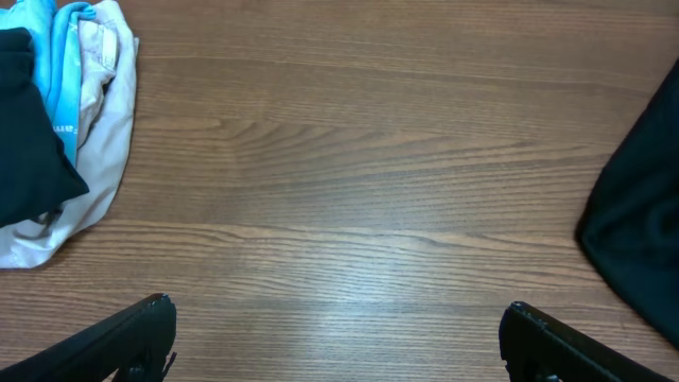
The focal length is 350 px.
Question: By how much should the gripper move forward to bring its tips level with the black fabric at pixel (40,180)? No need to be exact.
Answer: Something like 6 in.

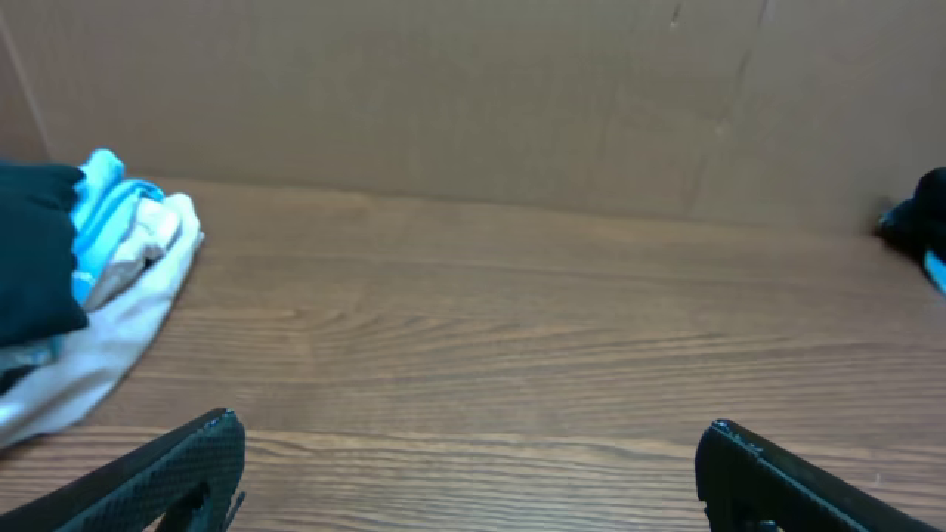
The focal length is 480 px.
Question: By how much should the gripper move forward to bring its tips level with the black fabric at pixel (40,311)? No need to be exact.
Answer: Something like 5 in.

